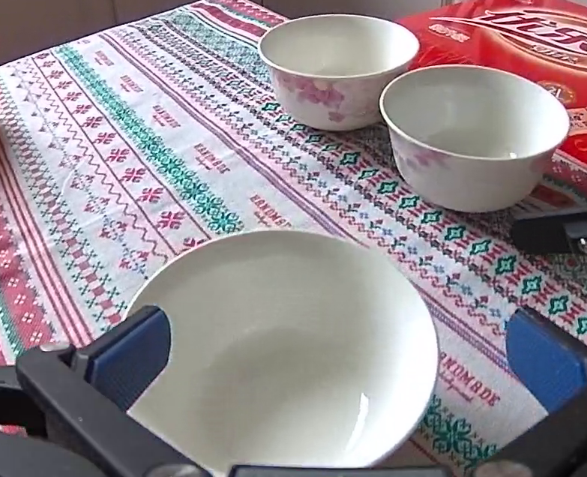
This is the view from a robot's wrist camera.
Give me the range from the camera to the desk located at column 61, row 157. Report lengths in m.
0.37
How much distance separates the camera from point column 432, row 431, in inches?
8
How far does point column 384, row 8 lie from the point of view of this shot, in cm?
97
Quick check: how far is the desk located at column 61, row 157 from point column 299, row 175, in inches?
7
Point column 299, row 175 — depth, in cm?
34
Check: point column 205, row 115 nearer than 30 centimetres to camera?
Nope
